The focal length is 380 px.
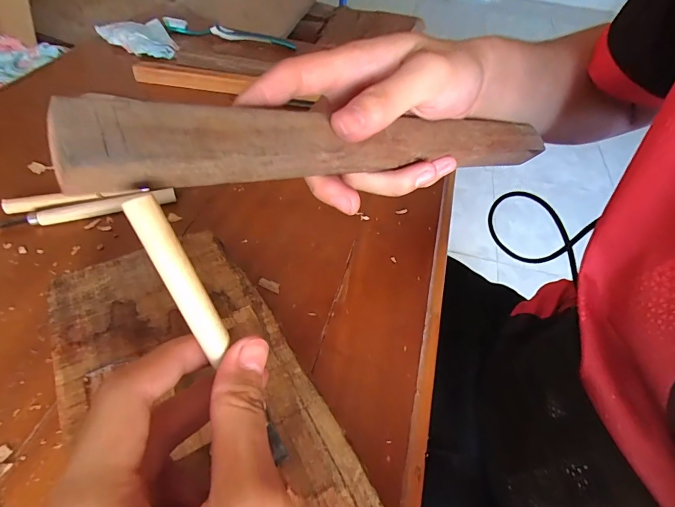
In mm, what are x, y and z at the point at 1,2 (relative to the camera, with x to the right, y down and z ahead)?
(-543, -405, 620)

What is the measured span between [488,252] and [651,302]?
1112 millimetres

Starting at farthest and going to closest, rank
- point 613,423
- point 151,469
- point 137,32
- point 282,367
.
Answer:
point 137,32 → point 613,423 → point 282,367 → point 151,469

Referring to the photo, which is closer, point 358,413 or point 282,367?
point 282,367

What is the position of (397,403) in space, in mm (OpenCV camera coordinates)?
(36, 92, 235)

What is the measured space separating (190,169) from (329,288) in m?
0.157

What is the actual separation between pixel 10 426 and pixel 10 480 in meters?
0.029

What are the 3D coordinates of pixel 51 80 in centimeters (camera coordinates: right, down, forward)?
(-35.5, -21.5, 47.7)

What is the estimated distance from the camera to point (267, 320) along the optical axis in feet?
0.721

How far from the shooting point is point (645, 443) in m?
0.216

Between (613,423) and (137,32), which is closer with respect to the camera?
(613,423)

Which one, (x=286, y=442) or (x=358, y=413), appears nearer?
(x=286, y=442)

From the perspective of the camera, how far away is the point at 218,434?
0.128 m

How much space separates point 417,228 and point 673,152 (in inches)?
6.75

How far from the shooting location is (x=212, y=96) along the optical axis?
46.9cm

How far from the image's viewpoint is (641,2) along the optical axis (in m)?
0.274

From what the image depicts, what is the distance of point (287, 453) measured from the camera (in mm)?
176

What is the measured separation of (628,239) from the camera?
24.2 cm

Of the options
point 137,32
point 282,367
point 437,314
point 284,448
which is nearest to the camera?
point 284,448

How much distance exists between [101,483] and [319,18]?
5.168ft

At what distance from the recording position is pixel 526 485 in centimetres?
27.3

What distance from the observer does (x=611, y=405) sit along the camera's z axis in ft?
0.750

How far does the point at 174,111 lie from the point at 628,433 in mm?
290
